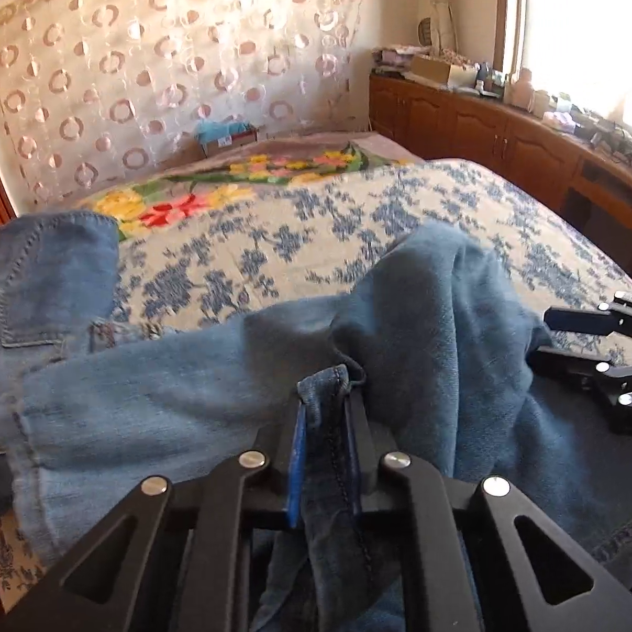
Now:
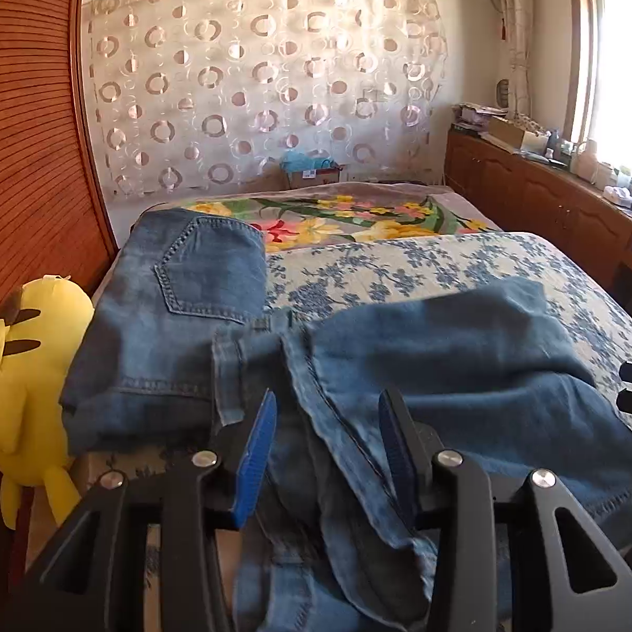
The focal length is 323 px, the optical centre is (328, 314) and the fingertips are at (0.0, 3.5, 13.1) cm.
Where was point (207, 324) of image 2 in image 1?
[35, 354]
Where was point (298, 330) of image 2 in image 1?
[99, 353]
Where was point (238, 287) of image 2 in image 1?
[70, 297]
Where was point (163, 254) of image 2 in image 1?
[8, 274]
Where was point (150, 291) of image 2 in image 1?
out of view
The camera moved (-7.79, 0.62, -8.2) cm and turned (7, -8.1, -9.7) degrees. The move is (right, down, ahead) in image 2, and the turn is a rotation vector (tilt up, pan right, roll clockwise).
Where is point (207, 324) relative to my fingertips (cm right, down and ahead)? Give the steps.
Same point in image 1: (35, 354)
Lens distortion: too large to triangulate
Estimated depth ≈ 25.1 cm
Right of the camera ≈ -9.9 cm
Down from the camera ≈ 0.8 cm
From the fingertips = (right, down, depth) − fingertips = (-9.9, 0.8, 25.1) − (0.0, 3.5, 13.1) = (-9.9, -2.7, 12.0) cm
Would closing now pinch that exact spot? no
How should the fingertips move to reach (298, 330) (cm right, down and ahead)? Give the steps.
Same point in image 1: (99, 353)
Lens distortion: too large to triangulate
Estimated depth ≈ 21.0 cm
Right of the camera = (x − centre x) × depth / focal length = (298 − 328) × 21.0 / 323 = -2.0 cm
Down from the camera = (y − centre y) × depth / focal length = (330 − 314) × 21.0 / 323 = 1.0 cm
From the fingertips = (right, down, depth) − fingertips = (-2.0, 1.0, 21.0) − (0.0, 3.5, 13.1) = (-2.0, -2.5, 7.9) cm
Would closing now pinch that exact spot? no
